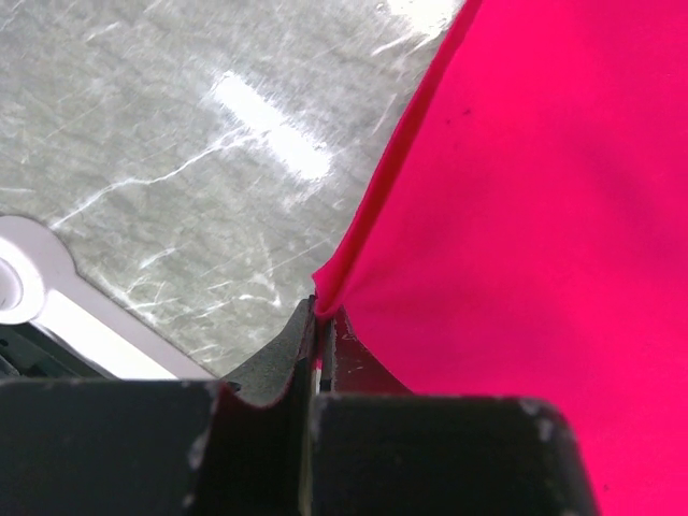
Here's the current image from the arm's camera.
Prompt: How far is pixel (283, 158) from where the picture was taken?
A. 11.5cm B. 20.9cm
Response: B

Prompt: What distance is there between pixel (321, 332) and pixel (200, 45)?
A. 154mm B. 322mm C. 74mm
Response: A

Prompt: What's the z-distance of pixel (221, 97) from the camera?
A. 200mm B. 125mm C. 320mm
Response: A

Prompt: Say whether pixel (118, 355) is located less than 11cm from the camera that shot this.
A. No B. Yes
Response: A

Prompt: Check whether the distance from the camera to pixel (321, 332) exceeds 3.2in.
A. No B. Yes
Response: B

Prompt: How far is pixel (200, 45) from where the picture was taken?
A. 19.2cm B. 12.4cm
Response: A

